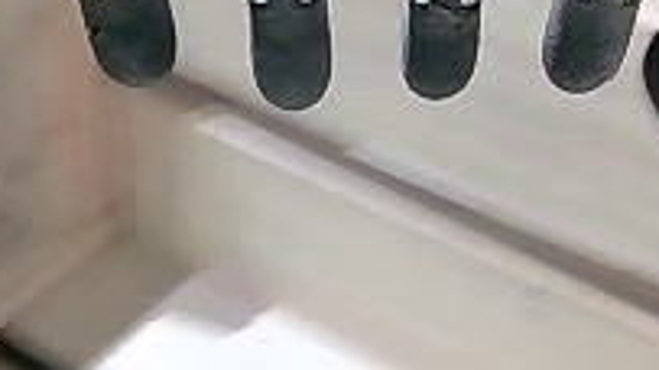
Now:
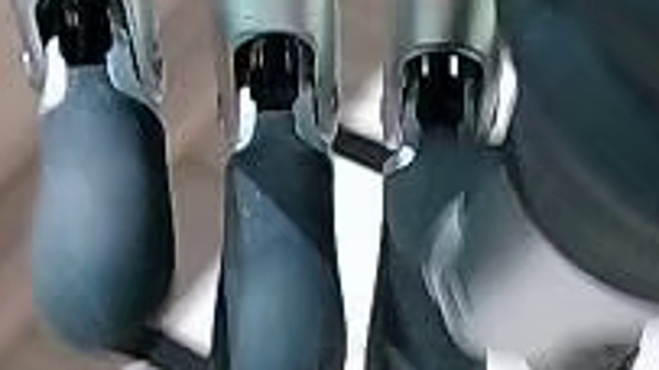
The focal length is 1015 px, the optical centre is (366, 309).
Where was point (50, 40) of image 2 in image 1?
moved
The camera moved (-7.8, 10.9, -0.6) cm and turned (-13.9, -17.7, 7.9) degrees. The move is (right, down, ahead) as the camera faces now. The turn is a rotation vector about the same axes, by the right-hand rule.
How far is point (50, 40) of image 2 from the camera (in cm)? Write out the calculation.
Same point in image 1: it moved, so can't triangulate
Depth by eye ~ 11.2 cm
